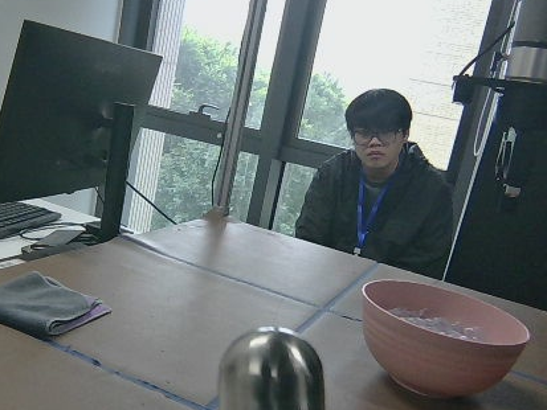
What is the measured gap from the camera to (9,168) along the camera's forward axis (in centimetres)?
105.1

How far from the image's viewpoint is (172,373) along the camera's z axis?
655 mm

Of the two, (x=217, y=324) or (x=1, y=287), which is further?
(x=217, y=324)

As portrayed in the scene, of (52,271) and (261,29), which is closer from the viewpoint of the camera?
(52,271)

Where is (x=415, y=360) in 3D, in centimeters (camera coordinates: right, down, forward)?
(15.6, 17.2, 68.9)

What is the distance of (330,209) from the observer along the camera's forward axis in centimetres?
210.4

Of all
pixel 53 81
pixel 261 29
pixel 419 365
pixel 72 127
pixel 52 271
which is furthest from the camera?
pixel 261 29

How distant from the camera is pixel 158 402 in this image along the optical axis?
591 mm

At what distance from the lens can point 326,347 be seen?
81.3cm

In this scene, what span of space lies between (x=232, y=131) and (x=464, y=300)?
762 mm

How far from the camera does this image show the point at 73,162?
1222mm

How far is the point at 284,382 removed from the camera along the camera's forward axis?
114mm

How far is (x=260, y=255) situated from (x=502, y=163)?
0.495m

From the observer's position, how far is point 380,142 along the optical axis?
1.896 metres

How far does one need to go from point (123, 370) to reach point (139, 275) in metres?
0.307

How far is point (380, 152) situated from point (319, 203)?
0.305 m

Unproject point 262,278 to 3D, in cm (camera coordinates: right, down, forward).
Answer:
(-1.8, 12.6, 105.4)
